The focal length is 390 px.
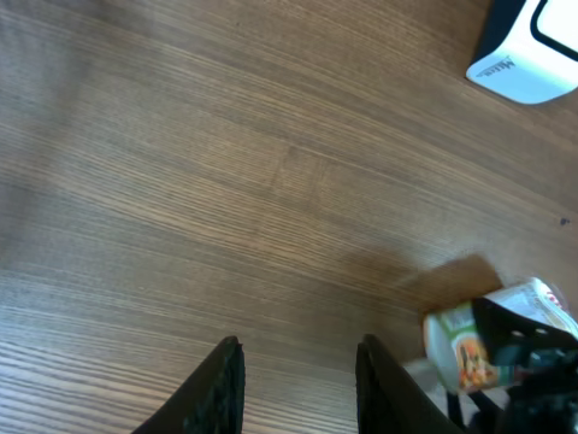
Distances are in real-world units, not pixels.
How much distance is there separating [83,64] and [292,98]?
0.528 ft

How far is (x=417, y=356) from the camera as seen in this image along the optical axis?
386 millimetres

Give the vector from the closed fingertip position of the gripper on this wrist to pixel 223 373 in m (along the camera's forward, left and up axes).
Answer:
(-0.021, 0.015, 0.005)

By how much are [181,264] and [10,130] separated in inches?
6.22

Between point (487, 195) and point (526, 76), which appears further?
point (487, 195)

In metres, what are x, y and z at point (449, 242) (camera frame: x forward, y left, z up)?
(0.380, -0.159, -0.026)

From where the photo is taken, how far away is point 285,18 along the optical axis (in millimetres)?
324

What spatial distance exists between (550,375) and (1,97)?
17.60 inches

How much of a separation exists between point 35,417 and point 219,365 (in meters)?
0.333

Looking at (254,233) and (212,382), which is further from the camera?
(254,233)

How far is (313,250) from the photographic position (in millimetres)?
351

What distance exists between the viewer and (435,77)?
358mm

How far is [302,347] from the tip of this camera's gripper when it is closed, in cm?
27.8

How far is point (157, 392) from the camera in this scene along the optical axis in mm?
335

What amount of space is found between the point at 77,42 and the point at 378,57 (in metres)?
0.243

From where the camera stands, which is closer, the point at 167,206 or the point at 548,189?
the point at 167,206

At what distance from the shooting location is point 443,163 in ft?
1.212

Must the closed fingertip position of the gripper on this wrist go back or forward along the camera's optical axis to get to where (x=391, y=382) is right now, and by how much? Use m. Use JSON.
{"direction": "back", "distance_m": 0.026}

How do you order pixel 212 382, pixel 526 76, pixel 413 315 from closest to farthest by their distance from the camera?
1. pixel 212 382
2. pixel 526 76
3. pixel 413 315

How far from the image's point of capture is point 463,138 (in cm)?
37.1

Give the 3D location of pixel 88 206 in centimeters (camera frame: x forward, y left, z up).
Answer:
(30.8, 15.5, 0.8)

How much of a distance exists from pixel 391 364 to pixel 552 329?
0.930 feet

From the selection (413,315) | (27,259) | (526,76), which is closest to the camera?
(27,259)

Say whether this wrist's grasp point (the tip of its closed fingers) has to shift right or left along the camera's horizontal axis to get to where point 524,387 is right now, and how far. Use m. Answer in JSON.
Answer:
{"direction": "right", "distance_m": 0.165}

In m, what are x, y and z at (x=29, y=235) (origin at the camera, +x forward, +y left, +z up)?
(0.301, 0.196, -0.014)

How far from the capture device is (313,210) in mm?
347

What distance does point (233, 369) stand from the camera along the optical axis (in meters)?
0.080
